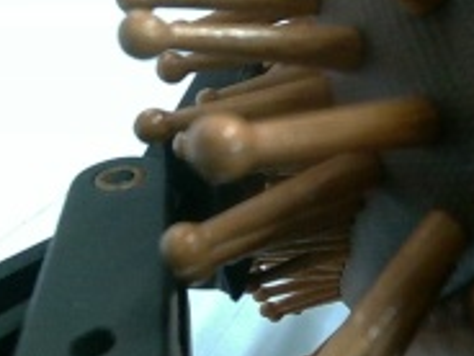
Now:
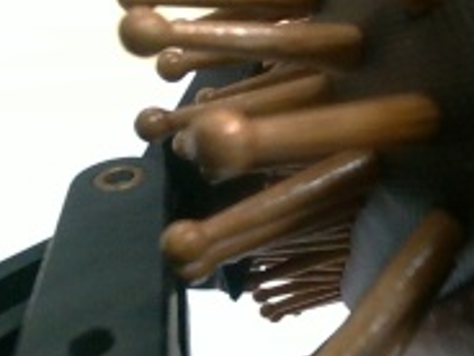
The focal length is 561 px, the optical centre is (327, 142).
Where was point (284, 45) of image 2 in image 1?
moved
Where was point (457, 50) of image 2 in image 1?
on the gripper
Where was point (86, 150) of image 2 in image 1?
out of view
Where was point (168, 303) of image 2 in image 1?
on the gripper
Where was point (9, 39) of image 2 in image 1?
out of view
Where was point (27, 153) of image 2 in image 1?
out of view
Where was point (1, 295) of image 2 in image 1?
on the gripper
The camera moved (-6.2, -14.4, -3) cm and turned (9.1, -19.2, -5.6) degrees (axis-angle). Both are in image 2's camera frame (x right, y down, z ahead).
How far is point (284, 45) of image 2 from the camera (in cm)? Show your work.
Match in image 1: it moved, so can't triangulate
Estimated depth ≈ 7.6 cm
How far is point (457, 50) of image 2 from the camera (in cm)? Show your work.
Match in image 1: it moves with the camera, so can't triangulate
Estimated depth ≈ 6.0 cm
